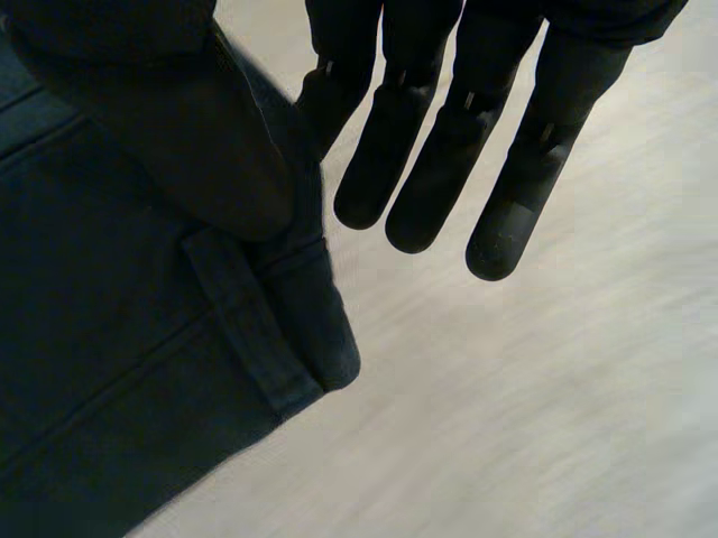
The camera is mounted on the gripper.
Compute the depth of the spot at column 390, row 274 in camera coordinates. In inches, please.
Looking through the camera, the spot at column 390, row 274 is about 23.8 inches away.
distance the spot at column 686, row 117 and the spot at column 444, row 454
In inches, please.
The vector from the spot at column 686, row 117 to the spot at column 444, row 454 has a length of 25.8 inches.
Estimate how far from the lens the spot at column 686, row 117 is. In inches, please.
From the lens, the spot at column 686, row 117 is about 27.8 inches away.
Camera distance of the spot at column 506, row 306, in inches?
The estimated depth of the spot at column 506, row 306 from the camera is 23.7 inches.
